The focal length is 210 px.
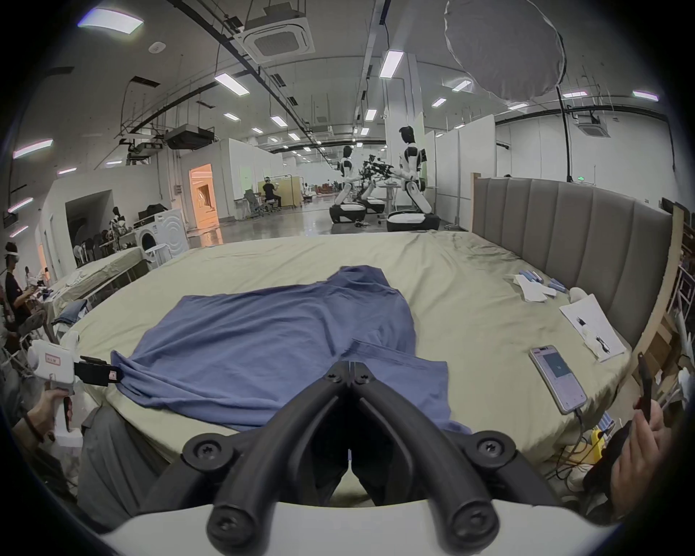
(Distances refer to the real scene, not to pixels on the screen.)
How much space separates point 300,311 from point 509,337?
17.70 inches

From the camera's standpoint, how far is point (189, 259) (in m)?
0.96

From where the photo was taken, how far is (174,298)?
0.53m

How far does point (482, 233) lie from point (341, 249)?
2.615 feet

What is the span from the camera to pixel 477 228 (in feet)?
3.39

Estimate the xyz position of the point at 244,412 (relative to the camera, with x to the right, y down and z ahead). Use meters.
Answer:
(-0.137, 0.179, 0.216)

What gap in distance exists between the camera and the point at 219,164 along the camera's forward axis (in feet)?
18.41

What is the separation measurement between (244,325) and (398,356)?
319mm

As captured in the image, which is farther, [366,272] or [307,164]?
[307,164]

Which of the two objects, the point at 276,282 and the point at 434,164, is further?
the point at 434,164

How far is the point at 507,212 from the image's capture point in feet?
2.41

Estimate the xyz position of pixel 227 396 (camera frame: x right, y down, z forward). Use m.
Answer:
(-0.177, 0.175, 0.239)

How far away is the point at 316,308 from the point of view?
1.488ft

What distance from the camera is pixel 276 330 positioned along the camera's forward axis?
39.4cm

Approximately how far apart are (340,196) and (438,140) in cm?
234.2

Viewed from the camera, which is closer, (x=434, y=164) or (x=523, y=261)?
(x=523, y=261)

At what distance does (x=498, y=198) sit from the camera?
780mm
